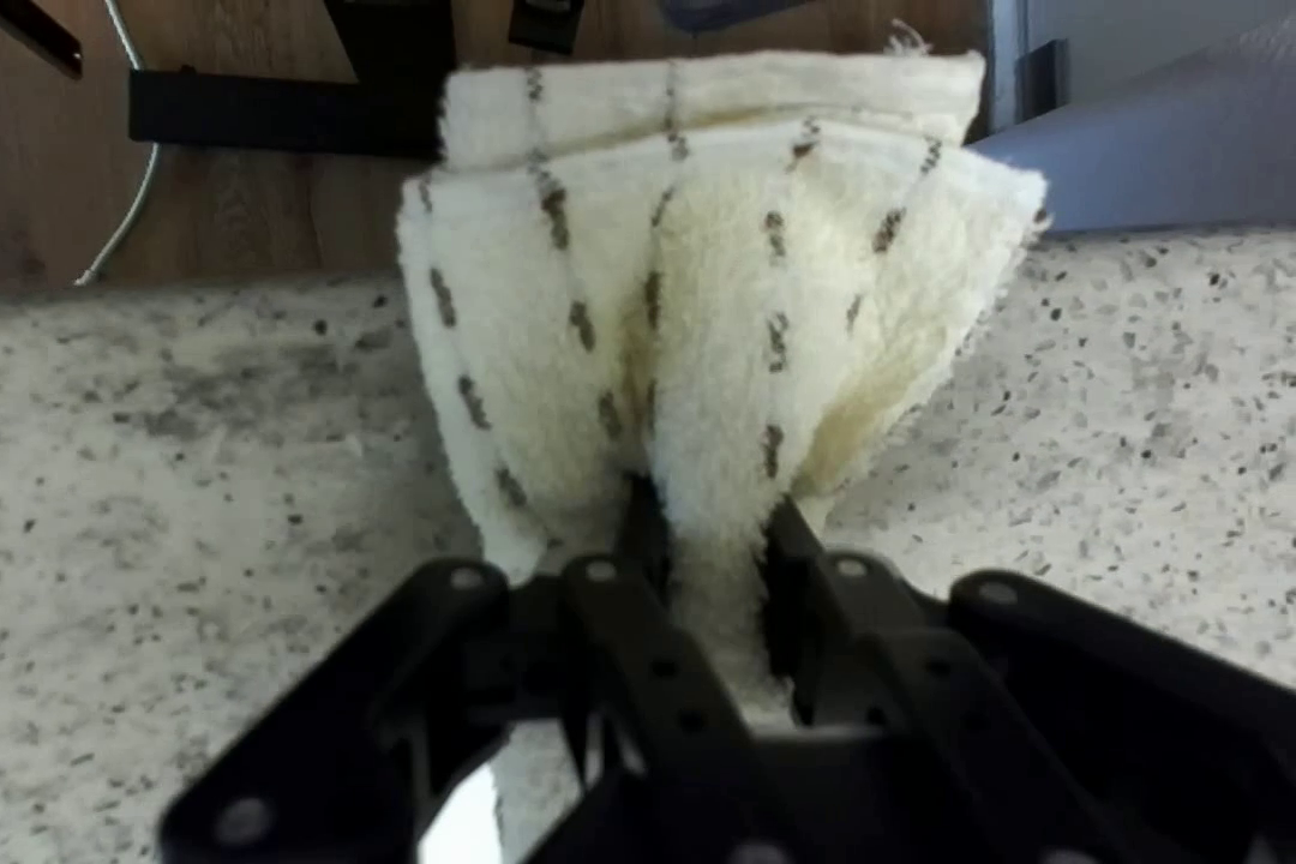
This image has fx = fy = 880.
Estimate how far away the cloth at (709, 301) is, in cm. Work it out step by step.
Real size ≈ 9.0 cm
Opposite edges: (445, 158), (910, 411)
Size in the image = √((910 − 445)² + (411 − 158)²) = 529 px
Depth = focal length × real size ÷ size in the image = 880 × 9.0 ÷ 529 = 15.0 cm
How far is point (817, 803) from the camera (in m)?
0.084
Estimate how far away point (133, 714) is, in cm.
17.6
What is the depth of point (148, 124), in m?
0.940
